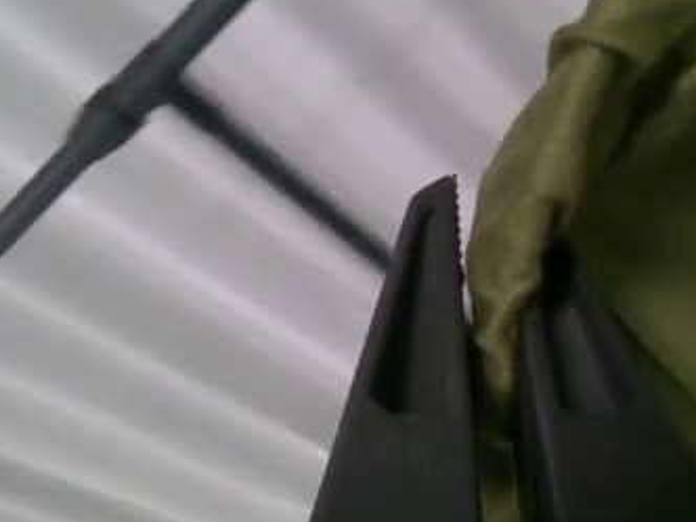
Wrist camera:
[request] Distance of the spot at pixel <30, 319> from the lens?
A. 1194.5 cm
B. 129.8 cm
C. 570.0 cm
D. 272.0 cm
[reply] B
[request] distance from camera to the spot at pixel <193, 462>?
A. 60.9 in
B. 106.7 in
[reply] A
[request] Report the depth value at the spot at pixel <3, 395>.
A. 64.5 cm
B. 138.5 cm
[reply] B
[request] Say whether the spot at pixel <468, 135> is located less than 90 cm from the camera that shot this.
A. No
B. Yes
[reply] A
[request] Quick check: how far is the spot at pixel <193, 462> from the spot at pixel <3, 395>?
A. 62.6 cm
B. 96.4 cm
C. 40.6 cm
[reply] C
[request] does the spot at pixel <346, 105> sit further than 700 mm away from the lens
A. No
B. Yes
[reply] B
